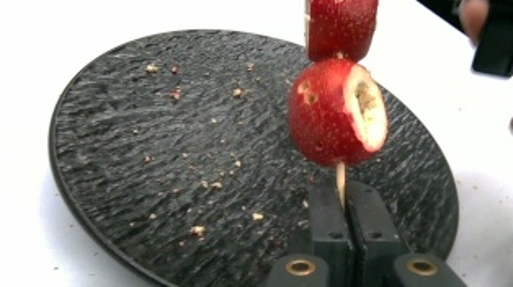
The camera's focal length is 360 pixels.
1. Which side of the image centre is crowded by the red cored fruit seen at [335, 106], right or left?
right
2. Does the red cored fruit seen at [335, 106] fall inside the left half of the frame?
no
